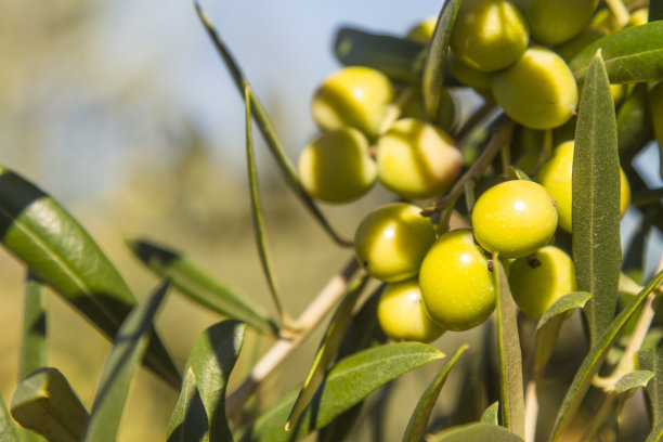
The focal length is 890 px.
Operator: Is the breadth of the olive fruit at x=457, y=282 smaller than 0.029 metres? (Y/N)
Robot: Y
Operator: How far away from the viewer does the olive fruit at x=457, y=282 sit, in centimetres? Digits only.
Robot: 17.0
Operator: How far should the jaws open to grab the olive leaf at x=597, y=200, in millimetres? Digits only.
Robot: 8
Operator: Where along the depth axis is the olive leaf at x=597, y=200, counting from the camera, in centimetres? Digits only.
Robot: 16.5
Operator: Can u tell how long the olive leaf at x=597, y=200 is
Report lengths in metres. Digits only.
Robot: 0.053
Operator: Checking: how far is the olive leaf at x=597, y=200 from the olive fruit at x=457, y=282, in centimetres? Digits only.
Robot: 3.0
